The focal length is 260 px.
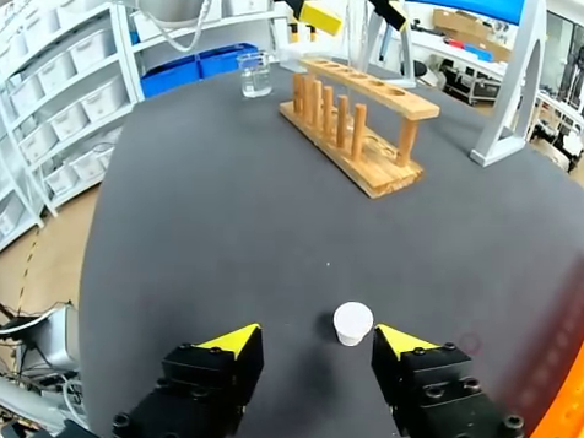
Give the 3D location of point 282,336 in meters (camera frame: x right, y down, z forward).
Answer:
(-0.007, 0.074, 0.152)

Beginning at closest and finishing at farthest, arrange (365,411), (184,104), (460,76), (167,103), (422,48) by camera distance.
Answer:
(365,411) < (184,104) < (167,103) < (422,48) < (460,76)

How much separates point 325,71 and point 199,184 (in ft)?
0.659

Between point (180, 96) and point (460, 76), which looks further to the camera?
point (460, 76)

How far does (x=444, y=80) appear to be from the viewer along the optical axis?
2424 mm

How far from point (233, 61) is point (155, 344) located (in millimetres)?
1828

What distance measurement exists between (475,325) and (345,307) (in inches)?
3.91

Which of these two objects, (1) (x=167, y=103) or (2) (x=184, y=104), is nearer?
(2) (x=184, y=104)

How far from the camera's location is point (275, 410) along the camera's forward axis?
0.118m

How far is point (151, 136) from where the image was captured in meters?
0.400

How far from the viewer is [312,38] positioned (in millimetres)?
1725

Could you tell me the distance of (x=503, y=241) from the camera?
0.588 feet

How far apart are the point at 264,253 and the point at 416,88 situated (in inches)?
20.18

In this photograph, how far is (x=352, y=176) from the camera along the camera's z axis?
0.251 metres

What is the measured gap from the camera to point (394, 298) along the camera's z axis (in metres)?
0.160

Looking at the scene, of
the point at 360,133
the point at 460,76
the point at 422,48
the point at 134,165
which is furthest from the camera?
the point at 460,76

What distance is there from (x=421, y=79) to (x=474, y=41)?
1200 mm

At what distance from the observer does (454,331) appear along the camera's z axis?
135 mm

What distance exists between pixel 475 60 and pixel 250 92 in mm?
1844

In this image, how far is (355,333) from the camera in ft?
0.405

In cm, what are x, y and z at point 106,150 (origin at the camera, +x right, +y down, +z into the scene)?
(-144.3, -54.3, 156.7)

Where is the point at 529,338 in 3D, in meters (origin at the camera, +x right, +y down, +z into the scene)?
(0.173, 0.086, 0.114)

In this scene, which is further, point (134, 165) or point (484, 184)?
point (134, 165)
